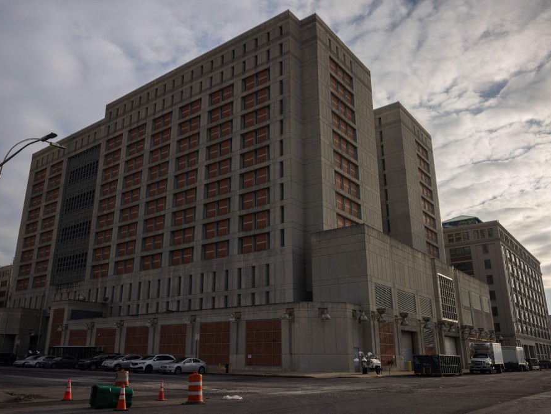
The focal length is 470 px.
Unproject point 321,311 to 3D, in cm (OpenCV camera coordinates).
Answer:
(481, 1083, 4951)

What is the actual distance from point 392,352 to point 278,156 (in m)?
28.9

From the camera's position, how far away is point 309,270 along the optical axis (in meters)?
62.1

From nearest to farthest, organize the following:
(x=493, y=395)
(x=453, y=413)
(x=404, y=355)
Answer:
1. (x=453, y=413)
2. (x=493, y=395)
3. (x=404, y=355)

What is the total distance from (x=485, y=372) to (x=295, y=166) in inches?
1332

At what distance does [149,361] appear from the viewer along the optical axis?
4367cm

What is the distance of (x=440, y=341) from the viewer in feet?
220

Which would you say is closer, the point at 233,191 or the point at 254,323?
the point at 254,323

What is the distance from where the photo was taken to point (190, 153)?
3019 inches

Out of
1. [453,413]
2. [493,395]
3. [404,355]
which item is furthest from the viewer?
[404,355]

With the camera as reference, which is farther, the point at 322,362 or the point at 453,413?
the point at 322,362

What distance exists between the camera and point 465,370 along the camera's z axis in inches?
2652

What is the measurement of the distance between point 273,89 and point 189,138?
1770cm

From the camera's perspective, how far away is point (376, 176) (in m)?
77.8

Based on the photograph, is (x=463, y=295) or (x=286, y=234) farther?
(x=463, y=295)

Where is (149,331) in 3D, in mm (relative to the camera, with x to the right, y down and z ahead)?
(-16579, 16327, 61772)

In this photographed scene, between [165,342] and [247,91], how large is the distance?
38.2 m

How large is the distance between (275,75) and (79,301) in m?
47.1

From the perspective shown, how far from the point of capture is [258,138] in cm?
6890

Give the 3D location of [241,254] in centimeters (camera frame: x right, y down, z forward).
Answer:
(-466, 653, 6509)

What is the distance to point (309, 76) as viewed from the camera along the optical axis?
69577mm

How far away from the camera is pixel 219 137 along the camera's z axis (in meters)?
73.8

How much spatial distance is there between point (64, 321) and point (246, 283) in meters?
31.8
